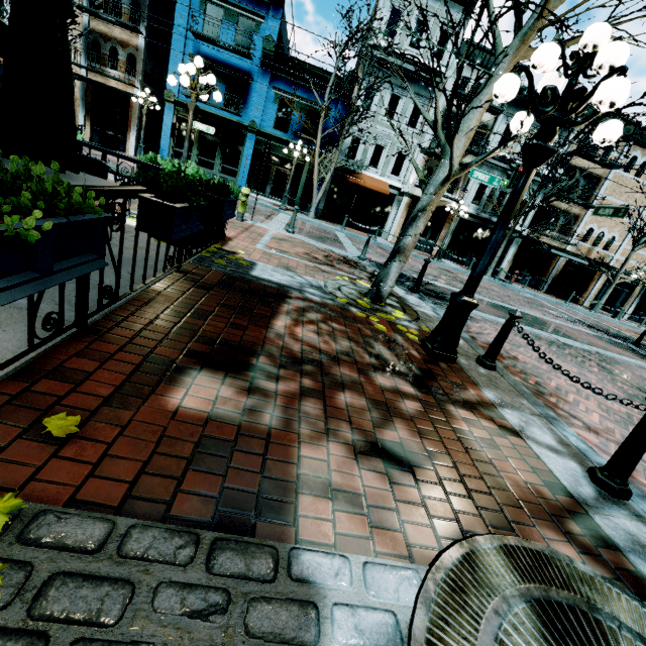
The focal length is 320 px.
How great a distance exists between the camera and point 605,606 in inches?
65.4

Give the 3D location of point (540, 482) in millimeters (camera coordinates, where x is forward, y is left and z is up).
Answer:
(2512, -1691, -1244)

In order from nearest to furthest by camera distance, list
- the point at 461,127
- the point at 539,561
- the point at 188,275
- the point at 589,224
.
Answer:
the point at 539,561 < the point at 188,275 < the point at 461,127 < the point at 589,224

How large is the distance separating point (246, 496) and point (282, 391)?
966 mm

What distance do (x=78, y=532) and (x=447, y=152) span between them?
6.04 meters

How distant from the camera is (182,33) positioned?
59.9ft

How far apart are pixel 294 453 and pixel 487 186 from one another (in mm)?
25581

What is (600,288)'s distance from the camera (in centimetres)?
2578

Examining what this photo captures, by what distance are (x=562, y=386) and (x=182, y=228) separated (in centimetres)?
608

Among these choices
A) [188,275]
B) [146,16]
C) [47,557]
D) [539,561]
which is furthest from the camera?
[146,16]

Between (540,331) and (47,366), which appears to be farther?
(540,331)

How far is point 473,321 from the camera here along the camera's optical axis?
25.5 ft

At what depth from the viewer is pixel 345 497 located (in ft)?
5.98

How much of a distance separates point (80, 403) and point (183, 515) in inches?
36.8

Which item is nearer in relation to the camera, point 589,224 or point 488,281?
point 488,281

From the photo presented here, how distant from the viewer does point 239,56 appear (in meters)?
18.9

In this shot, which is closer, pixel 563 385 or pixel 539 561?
pixel 539 561

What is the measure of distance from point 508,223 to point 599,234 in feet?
92.9

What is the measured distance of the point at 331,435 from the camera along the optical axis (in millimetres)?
2254

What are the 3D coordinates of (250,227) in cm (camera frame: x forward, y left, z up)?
(939, 210, 277)

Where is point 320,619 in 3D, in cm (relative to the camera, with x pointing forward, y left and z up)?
(124, 1, -114)

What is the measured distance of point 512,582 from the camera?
1618mm

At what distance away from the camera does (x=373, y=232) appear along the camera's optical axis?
23.2m
